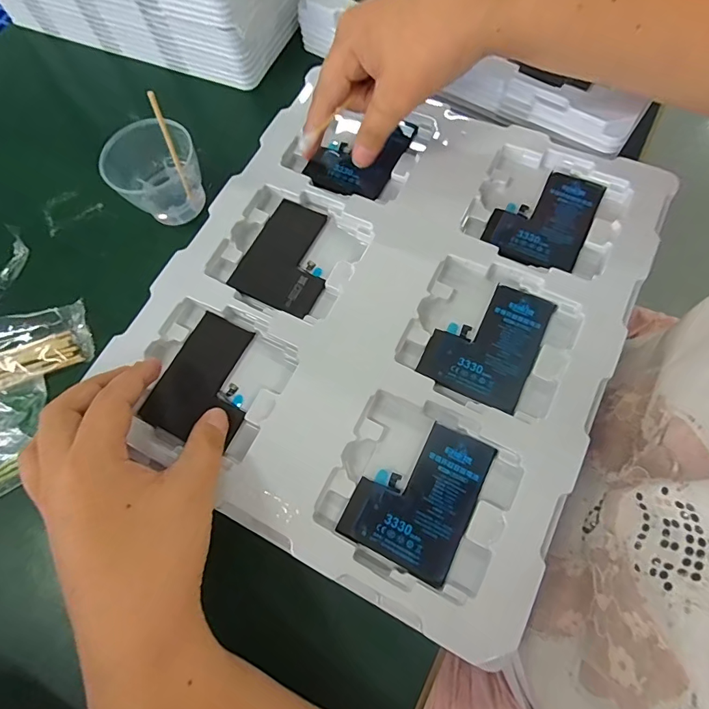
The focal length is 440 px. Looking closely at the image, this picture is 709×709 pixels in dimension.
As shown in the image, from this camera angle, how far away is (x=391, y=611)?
218 mm

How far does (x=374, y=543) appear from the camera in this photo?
232 mm

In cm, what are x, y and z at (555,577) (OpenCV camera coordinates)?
(11.7, 13.0, 25.5)

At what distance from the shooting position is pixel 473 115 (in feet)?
1.103

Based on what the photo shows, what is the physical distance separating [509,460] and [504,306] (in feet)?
0.310

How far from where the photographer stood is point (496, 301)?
0.902 ft

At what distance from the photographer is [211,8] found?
325 mm

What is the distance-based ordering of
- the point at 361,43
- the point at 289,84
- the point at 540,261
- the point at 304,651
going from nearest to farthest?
the point at 304,651 → the point at 361,43 → the point at 540,261 → the point at 289,84

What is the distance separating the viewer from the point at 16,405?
0.278m

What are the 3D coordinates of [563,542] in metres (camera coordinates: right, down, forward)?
(0.127, 0.115, 0.266)

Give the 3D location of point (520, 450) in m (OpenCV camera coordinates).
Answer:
(0.090, 0.052, 0.236)

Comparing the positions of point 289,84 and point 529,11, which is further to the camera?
point 289,84

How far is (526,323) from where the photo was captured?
26.8cm

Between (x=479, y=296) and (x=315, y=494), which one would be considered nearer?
(x=315, y=494)

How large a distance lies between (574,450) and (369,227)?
0.184 m

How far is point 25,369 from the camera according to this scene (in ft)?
0.974

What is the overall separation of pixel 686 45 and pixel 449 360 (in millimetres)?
208

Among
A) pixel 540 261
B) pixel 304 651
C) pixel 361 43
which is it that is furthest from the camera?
pixel 540 261

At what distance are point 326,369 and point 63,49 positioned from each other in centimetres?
44.6

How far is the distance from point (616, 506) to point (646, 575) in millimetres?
36

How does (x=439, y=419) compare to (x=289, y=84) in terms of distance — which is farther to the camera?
(x=289, y=84)

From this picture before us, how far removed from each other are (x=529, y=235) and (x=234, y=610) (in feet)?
0.919

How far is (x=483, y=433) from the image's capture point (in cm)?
24.3
